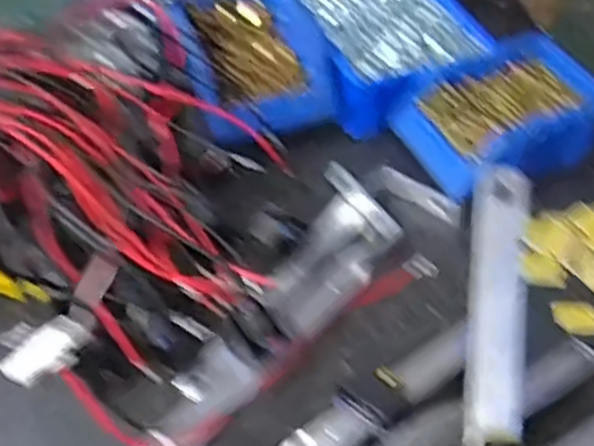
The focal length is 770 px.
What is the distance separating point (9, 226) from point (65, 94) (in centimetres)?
10.4

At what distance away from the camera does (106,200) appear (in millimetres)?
528

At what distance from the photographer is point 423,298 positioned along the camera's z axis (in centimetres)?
54.7

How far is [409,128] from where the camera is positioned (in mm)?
645

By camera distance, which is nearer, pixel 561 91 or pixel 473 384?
pixel 473 384

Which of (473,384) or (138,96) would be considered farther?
(138,96)

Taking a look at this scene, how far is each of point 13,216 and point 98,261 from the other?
0.077m

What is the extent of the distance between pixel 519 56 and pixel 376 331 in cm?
29.1

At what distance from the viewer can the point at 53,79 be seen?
566 millimetres

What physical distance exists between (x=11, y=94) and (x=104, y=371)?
0.210m

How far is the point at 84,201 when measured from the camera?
524 mm

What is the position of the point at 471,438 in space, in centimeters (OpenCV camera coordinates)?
(7.5, 9.3, 32.7)

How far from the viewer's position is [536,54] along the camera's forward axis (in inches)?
25.89

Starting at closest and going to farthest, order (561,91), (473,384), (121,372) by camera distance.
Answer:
1. (473,384)
2. (121,372)
3. (561,91)

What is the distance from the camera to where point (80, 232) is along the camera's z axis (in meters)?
0.507

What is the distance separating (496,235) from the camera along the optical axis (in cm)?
33.9

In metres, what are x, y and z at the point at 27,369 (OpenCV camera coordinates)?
(-0.105, 0.057, 0.309)

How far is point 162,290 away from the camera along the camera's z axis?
50.7 centimetres

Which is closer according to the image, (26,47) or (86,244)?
(86,244)

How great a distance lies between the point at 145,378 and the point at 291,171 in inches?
8.43

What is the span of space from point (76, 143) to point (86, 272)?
10.9 centimetres

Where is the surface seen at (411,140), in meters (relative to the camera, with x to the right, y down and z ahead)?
(0.096, -0.069, 0.642)

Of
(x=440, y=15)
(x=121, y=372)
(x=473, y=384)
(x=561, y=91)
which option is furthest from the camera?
(x=440, y=15)
